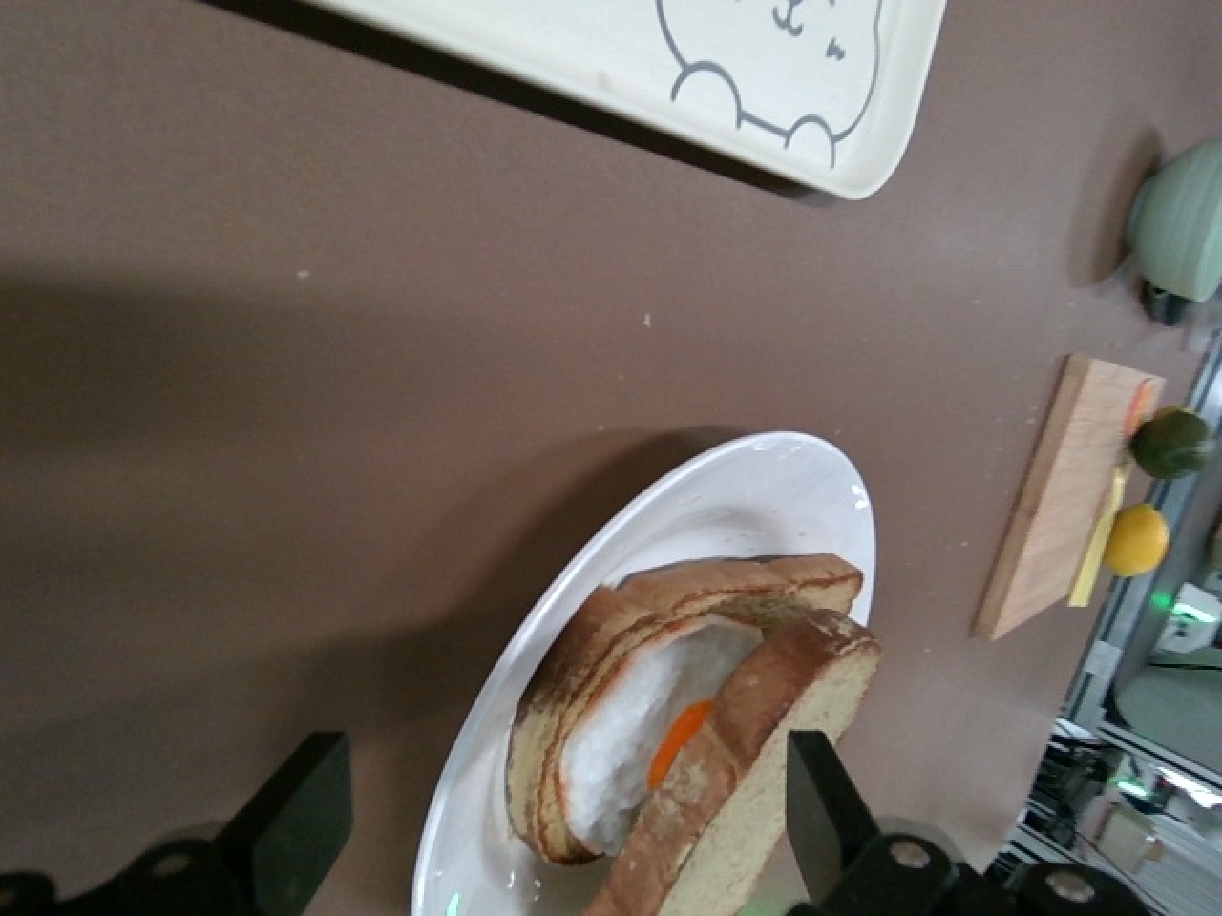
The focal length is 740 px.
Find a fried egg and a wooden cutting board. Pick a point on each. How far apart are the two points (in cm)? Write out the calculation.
Fried egg: pixel (634, 729), depth ≈ 22.4 cm
Wooden cutting board: pixel (1079, 453), depth ≈ 60.9 cm
Gap across the image ≈ 38.9 cm
Depth gap = 60.9 - 22.4 = 38.5 cm
Straight-line distance = sqrt(gap across the image^2 + depth gap^2) = sqrt(38.9^2 + 38.5^2) = 54.7 cm
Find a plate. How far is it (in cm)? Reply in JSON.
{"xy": [760, 495], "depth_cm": 25.5}
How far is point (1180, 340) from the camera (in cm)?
83.3
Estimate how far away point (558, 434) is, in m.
0.210
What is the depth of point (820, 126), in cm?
24.5
